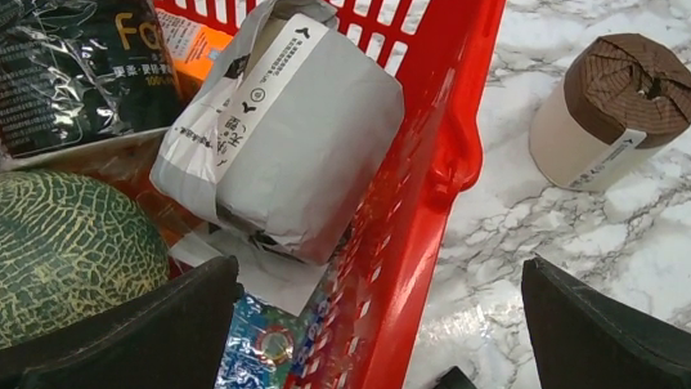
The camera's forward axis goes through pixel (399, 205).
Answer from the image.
so where's the melon relative to the camera? x, y, z please, in metres, axes x right, y down, z forward.

(-0.151, 0.021, 0.232)

